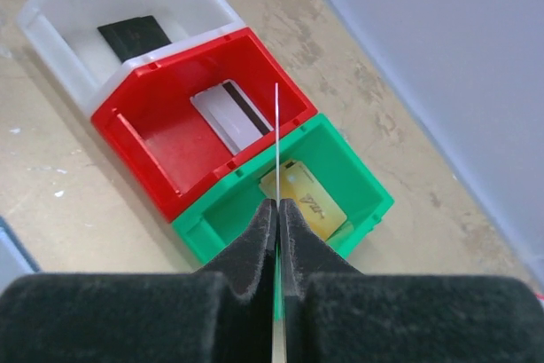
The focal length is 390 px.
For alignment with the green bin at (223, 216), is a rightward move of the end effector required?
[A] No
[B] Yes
[A]
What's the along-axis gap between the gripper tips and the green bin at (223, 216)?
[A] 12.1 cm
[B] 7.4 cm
[A]
